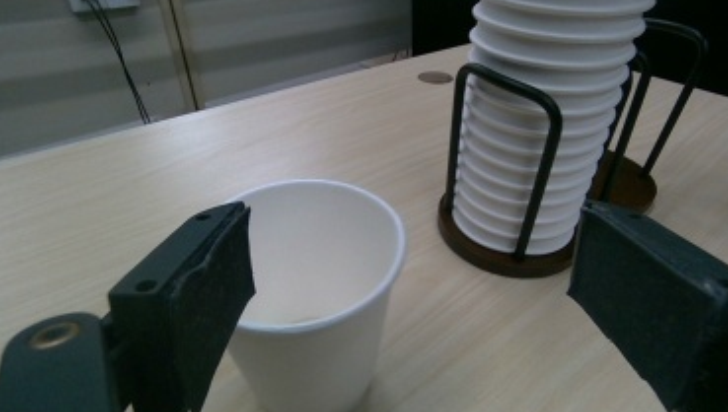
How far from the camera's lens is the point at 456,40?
1.407 meters

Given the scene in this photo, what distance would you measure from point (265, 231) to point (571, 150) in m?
0.170

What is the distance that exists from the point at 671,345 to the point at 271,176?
1.119 feet

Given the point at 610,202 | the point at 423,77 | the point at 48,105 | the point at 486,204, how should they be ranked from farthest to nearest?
the point at 48,105 > the point at 423,77 > the point at 610,202 > the point at 486,204

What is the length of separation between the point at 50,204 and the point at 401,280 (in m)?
0.288

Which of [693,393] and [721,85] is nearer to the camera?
[693,393]

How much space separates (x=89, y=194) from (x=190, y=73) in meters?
1.185

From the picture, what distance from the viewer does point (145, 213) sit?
0.336 meters

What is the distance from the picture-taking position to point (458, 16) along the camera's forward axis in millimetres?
1370

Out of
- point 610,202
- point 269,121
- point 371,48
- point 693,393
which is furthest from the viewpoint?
point 371,48

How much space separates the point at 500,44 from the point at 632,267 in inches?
6.72

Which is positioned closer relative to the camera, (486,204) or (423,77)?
(486,204)

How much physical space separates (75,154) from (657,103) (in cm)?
64.3

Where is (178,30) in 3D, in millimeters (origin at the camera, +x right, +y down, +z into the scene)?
(-576, -546, 1326)

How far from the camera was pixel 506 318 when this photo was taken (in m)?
0.256

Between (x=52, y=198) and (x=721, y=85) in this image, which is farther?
(x=721, y=85)

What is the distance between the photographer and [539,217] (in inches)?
10.36

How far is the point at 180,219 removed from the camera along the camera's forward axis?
1.081 feet

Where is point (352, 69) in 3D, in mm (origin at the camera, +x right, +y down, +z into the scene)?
(-49, -572, 1790)

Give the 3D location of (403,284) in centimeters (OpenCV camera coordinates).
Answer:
(2.6, 5.1, 27.7)

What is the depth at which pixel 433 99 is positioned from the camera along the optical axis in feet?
1.699

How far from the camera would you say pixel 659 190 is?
364 mm

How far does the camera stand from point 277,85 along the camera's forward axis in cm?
162.4
